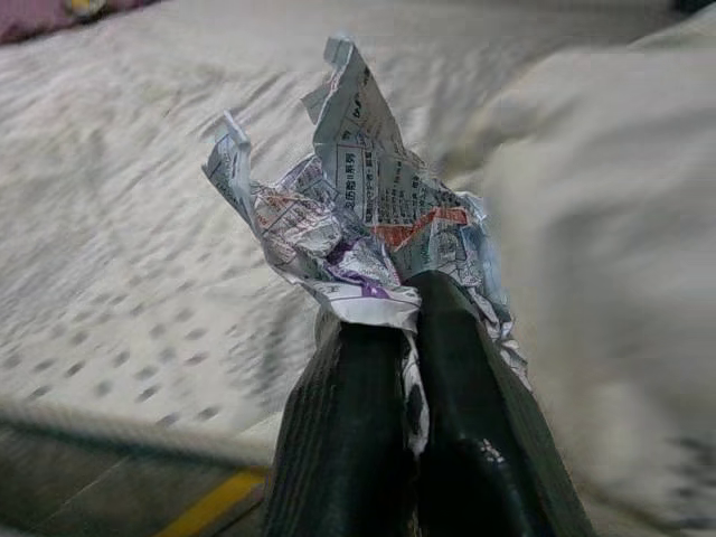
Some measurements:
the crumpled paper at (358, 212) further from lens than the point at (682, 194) no
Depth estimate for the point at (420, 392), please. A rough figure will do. 6 centimetres
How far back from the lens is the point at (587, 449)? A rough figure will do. 18 centimetres
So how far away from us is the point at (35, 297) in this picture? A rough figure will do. 26 centimetres
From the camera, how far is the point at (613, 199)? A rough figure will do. 17 centimetres
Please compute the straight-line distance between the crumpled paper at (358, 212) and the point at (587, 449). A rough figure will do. 14 centimetres
